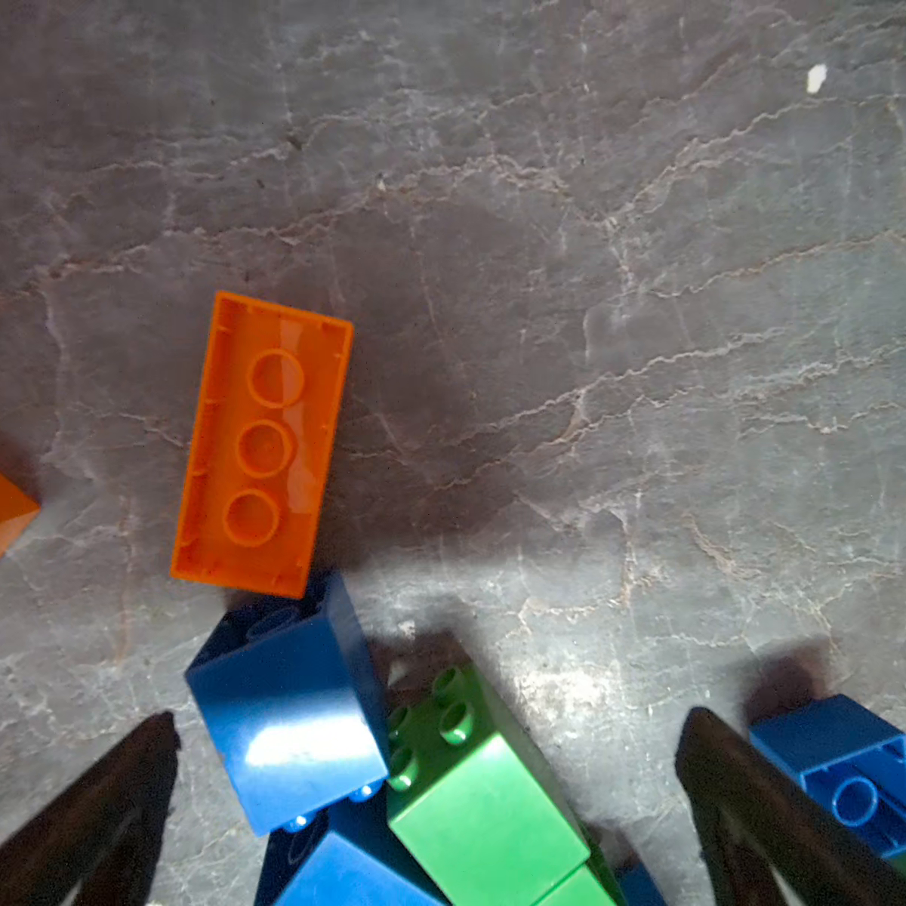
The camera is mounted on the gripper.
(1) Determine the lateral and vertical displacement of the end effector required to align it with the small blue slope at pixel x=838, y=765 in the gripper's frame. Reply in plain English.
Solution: To center the small blue slope at pixel x=838, y=765 on the tool axis, the gripper moves 4.5 inches right and 1.9 inches down.
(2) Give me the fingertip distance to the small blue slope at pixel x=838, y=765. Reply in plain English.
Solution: I estimate 5.0 inches.
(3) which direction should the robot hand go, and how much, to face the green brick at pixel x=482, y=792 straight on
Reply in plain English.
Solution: Just 0.5 inches right and 1.2 inches down.
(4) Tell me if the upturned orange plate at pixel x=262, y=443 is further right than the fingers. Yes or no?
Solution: No.
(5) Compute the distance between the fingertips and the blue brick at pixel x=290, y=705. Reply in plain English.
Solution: 1.3 inches, roughly.
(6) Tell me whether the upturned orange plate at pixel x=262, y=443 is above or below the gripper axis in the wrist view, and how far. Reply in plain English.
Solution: 1.3 inches up.
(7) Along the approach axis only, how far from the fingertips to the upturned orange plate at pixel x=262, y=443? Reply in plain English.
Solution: The upturned orange plate at pixel x=262, y=443 is 2.0 inches ahead.
